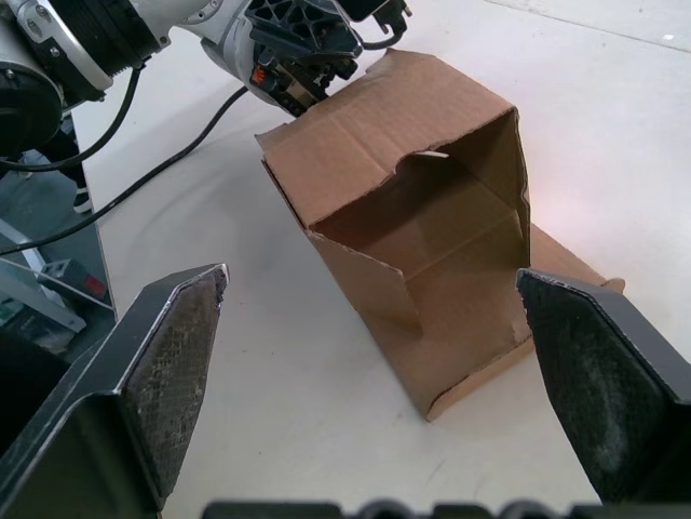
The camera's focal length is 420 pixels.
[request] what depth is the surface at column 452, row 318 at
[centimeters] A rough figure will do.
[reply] 20 centimeters
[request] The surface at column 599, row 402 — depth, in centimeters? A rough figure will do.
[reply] 7 centimeters
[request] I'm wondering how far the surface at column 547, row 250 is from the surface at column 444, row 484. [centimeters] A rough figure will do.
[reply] 12 centimeters
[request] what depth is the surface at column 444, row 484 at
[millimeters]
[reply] 163 millimeters
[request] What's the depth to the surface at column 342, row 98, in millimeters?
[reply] 225 millimeters
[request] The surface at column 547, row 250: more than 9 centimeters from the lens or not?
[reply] yep
